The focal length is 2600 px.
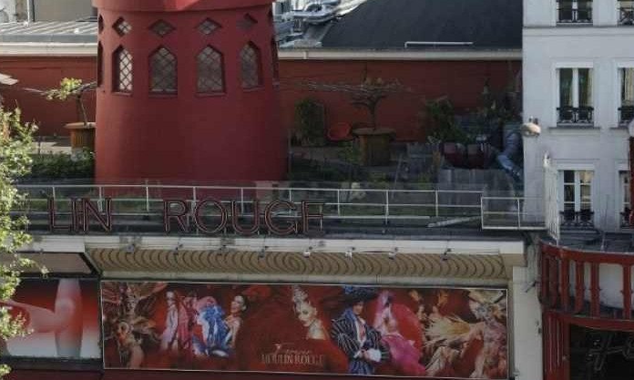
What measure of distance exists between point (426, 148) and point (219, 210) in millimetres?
7527

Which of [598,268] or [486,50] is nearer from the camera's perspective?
[598,268]

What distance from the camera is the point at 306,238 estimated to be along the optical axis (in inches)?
2520

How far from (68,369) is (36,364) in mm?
838

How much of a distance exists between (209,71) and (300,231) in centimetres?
590

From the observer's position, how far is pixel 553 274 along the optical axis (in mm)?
62169

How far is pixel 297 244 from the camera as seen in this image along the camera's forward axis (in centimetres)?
6410

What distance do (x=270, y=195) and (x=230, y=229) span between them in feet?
5.24

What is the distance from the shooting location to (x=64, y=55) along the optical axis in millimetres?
77033

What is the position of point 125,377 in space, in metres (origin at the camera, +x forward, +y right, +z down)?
(66.45, -4.88, 4.78)

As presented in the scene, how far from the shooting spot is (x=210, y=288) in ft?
216

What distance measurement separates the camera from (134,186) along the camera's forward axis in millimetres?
66311

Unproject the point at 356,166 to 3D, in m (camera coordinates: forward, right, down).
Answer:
(70.05, 1.07, -0.64)

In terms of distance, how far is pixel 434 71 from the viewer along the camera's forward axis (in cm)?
7336

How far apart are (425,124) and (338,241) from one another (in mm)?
9597

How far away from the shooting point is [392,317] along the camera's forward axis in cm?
6504

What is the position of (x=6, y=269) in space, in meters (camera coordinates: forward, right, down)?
(62.81, -7.47, 1.91)

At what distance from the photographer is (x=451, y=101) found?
7325 cm

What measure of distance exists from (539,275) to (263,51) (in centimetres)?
1051
